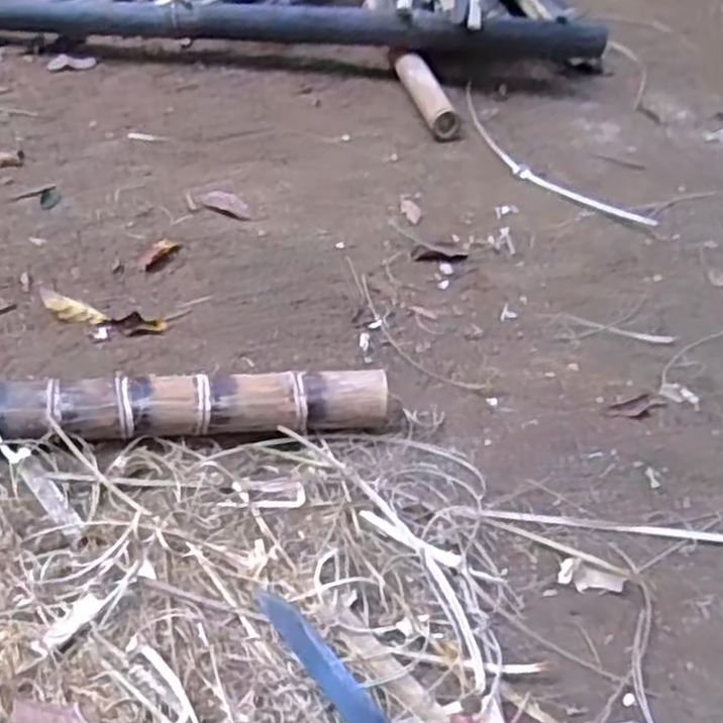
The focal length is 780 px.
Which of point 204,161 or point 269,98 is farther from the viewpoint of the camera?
point 269,98

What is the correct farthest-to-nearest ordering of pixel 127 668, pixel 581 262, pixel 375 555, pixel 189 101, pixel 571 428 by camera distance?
pixel 189 101 > pixel 581 262 > pixel 571 428 > pixel 375 555 > pixel 127 668

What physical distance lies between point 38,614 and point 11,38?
1591mm

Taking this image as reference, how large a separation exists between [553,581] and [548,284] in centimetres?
58.6

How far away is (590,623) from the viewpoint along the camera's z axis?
92.3 cm

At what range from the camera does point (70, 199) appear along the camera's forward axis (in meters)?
1.410

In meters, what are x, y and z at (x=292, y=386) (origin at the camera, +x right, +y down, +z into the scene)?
(-0.093, 0.037, 1.009)

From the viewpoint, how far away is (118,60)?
194.7 centimetres

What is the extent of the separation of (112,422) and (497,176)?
3.202 feet

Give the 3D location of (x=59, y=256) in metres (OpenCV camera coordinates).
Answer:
(-0.511, -0.170, 1.289)

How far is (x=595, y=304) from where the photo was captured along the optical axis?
1340 millimetres

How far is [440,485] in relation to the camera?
102.7 cm

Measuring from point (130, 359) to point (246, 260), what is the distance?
28.8 cm

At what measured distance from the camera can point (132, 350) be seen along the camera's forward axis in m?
1.135

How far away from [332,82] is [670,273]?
2.925 ft

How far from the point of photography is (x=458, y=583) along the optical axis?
923 mm

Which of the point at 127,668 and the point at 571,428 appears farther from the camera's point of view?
the point at 571,428

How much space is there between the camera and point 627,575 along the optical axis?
37.96 inches

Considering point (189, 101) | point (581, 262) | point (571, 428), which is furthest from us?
point (189, 101)

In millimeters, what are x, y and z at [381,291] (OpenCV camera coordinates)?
(24, -107, 1337)

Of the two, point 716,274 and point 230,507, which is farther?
point 716,274

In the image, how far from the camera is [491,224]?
1.498m

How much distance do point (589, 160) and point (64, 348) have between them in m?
1.182
